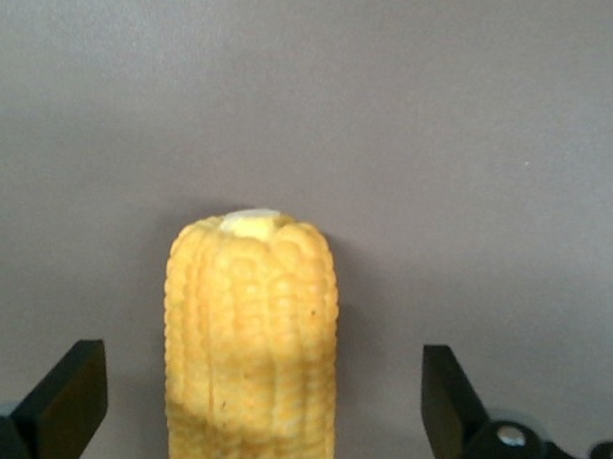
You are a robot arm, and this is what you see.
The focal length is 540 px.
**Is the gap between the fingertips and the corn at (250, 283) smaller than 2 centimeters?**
No

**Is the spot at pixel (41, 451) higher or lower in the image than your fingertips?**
Lower

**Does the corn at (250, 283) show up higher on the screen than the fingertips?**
Yes

